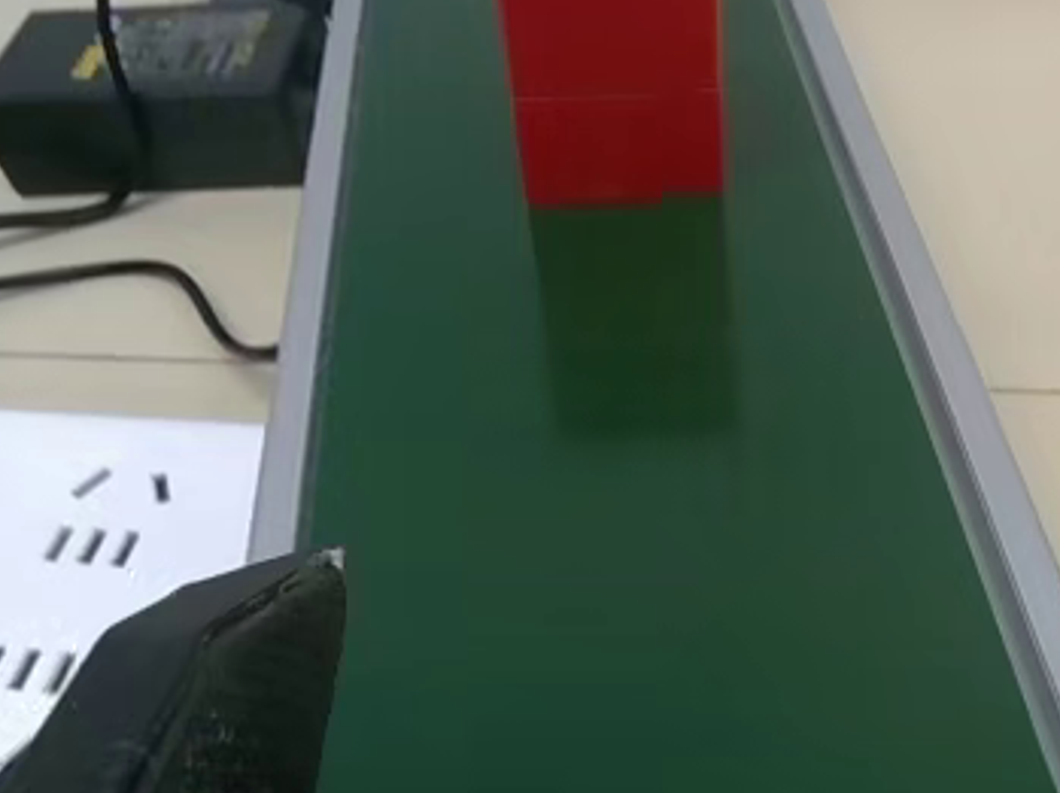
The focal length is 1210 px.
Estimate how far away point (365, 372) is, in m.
0.178
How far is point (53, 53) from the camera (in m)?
0.333
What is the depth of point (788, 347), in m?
0.178
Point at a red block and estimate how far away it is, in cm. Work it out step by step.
Location: (590, 150)
Edges: (520, 153), (720, 143)
Apparent size = √((720 - 520)² + (153 - 143)²) = 200 px
Actual size ≈ 3.3 cm
Distance from the camera = focal length · actual size / apparent size = 1210 · 3.3 / 200 = 20.0 cm
